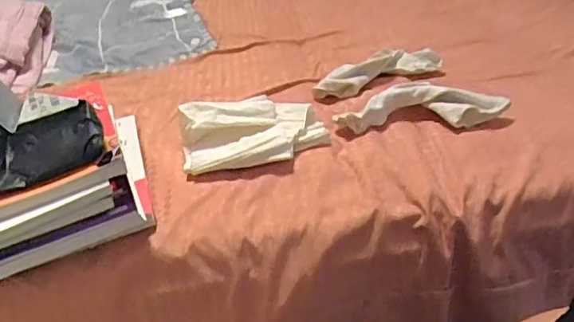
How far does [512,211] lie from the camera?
1.771ft

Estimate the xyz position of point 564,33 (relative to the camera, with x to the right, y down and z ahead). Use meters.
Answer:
(0.418, -0.192, 0.835)

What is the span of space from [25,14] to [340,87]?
0.670 metres

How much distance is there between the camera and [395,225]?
1.765ft

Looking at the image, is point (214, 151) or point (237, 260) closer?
point (237, 260)

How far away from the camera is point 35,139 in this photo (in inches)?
20.90

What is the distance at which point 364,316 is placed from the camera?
0.564 meters

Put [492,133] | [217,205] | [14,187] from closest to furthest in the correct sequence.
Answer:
[14,187] < [217,205] < [492,133]

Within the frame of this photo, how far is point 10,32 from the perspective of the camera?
0.989 meters

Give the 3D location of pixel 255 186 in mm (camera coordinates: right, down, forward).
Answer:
(-33, 27, 579)

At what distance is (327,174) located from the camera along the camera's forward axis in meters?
0.576

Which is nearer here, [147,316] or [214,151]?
[147,316]

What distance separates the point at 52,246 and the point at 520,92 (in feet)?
1.894

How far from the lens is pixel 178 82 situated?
85.4cm

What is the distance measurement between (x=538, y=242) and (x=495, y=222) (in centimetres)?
4.9

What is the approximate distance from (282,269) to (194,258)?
0.086m

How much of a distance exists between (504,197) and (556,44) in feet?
1.229

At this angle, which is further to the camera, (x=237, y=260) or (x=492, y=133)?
(x=492, y=133)

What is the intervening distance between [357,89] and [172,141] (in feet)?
0.866

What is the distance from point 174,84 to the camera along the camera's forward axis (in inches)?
33.47

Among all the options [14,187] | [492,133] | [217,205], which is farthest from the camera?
[492,133]

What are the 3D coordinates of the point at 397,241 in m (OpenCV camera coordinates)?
(0.107, 0.078, 0.539)

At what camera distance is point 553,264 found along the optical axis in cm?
55.7
